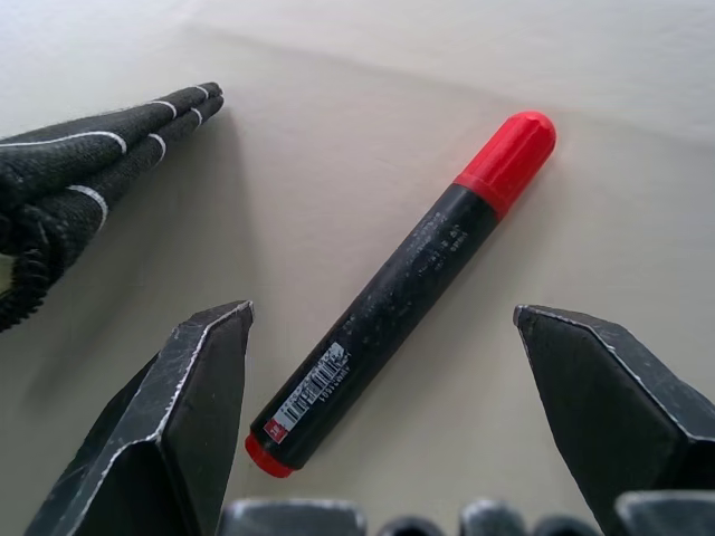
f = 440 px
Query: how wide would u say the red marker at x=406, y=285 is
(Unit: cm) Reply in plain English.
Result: The true width of the red marker at x=406, y=285 is 1.7 cm.
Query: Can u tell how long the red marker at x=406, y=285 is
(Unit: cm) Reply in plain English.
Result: The object referred to as the red marker at x=406, y=285 is roughly 12.4 cm long.
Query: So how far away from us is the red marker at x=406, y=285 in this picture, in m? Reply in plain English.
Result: Looking through the camera, the red marker at x=406, y=285 is about 0.119 m away.
